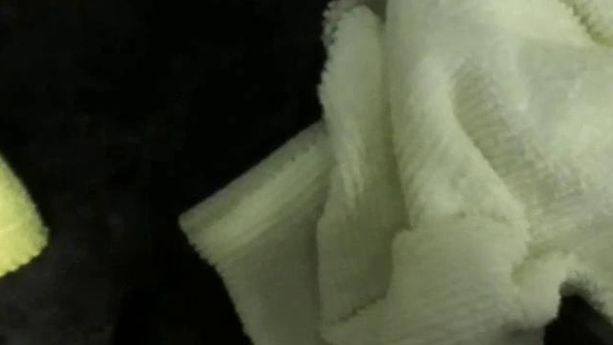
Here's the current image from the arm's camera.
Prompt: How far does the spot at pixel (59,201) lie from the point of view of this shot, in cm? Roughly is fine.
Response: 17 cm

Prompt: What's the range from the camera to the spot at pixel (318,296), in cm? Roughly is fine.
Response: 17 cm

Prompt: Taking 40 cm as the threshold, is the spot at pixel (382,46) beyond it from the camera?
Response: No

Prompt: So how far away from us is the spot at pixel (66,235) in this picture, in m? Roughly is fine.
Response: 0.17 m

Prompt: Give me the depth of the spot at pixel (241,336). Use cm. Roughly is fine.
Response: 19 cm

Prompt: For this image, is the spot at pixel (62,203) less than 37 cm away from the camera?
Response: Yes

